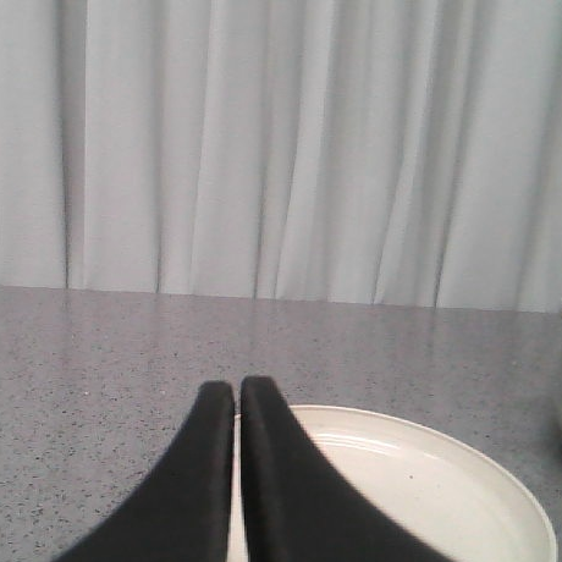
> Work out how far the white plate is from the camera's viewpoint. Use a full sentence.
By my estimate, the white plate is 0.363 meters from the camera.
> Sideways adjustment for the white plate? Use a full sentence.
Lining my fingers up with the white plate takes a sideways move of 0.124 meters to the right.
